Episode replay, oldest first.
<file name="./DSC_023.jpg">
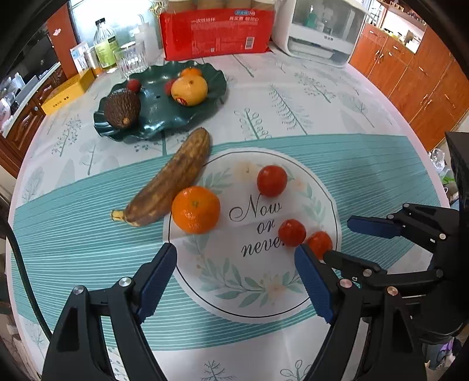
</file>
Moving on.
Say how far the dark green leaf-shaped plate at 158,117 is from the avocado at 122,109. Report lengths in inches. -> approximately 2.4 in
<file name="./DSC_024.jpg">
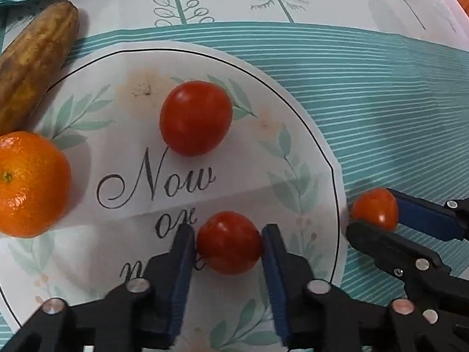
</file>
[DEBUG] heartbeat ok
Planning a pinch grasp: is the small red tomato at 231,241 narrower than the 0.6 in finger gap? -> no
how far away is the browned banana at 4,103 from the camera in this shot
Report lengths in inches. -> approximately 3.9 in
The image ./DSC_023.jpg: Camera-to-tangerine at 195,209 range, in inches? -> approximately 6.1 in
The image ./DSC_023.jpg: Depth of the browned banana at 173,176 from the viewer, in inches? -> approximately 6.7 in
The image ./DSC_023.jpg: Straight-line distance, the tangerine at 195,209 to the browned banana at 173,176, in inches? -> approximately 1.7 in
